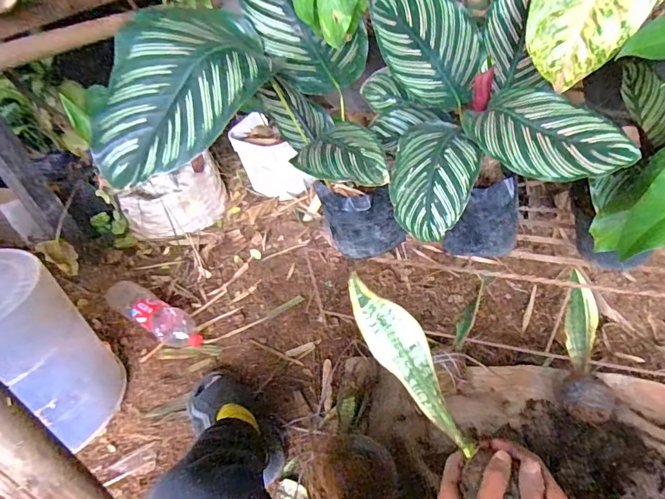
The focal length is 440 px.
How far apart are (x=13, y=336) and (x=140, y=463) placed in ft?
1.13

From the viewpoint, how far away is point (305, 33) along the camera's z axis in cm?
61.8

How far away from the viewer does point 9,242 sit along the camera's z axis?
4.845ft

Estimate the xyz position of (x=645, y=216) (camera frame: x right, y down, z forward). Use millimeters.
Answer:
(387, -41, 506)

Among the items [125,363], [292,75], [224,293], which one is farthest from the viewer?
[224,293]

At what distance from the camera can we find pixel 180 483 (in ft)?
1.37

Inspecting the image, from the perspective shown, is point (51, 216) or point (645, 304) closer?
point (645, 304)

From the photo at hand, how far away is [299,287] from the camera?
123.6cm

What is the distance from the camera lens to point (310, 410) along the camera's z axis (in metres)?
0.93

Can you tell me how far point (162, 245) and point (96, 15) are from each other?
643 millimetres

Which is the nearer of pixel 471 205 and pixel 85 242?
pixel 471 205

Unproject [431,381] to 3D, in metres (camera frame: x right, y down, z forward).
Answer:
(0.114, 0.151, 0.492)

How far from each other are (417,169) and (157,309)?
831 mm

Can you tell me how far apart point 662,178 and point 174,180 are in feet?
4.09

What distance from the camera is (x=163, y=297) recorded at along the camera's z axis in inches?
50.89

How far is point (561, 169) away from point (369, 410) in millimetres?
616

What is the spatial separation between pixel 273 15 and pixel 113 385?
2.837 ft

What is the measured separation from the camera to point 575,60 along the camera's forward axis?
51.1 cm

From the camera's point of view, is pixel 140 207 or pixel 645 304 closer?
pixel 645 304

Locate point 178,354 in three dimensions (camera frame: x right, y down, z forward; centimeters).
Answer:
(-37.4, 25.9, 112.3)

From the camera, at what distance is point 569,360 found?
2.850 feet

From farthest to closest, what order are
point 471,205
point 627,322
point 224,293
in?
point 224,293, point 627,322, point 471,205

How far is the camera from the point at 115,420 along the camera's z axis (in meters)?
1.01
